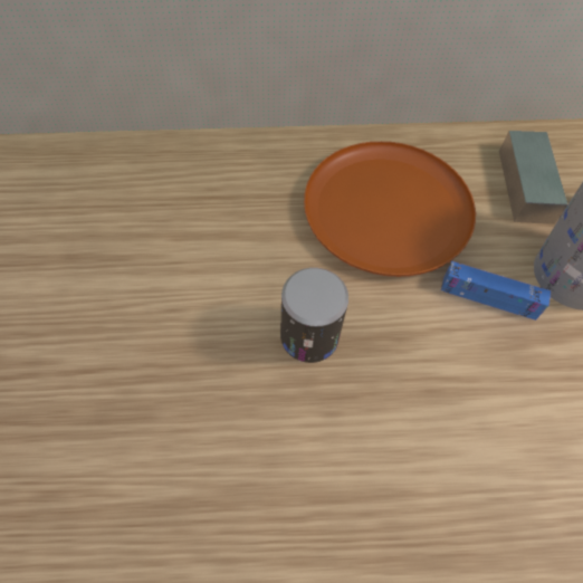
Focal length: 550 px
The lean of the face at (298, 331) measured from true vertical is 0 degrees.
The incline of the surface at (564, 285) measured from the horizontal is 87 degrees.
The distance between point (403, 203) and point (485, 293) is 181 millimeters.
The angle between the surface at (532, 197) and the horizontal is 2 degrees.
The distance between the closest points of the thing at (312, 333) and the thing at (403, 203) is 74 millimeters.
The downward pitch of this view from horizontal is 60 degrees.
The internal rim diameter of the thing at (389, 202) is 239 millimeters.
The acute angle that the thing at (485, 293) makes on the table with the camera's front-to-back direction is 73 degrees.
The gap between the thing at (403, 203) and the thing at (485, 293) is 7 millimeters.
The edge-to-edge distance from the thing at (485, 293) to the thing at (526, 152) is 128 millimeters.
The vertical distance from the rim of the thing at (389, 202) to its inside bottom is 17 millimeters.
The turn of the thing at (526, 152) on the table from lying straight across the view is 87 degrees.
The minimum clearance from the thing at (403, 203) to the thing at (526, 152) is 61 millimeters.
